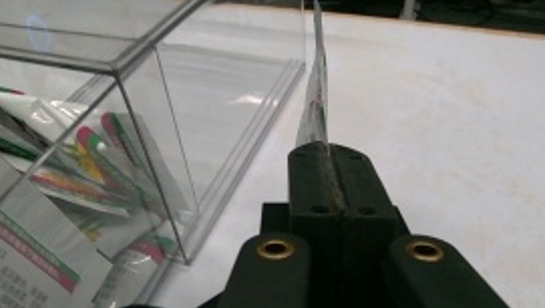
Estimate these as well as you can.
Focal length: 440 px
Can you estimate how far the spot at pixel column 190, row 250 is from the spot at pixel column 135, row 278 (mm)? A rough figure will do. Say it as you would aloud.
thirty millimetres
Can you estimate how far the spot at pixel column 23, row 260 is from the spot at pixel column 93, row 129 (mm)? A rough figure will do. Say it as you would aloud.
forty-four millimetres
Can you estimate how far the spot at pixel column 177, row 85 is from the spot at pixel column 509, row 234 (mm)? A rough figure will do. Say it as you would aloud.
one hundred seventy-five millimetres
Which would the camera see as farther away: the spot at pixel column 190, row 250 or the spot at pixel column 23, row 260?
the spot at pixel column 190, row 250
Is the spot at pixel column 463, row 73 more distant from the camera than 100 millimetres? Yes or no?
yes
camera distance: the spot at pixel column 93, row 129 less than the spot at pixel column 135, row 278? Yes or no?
yes
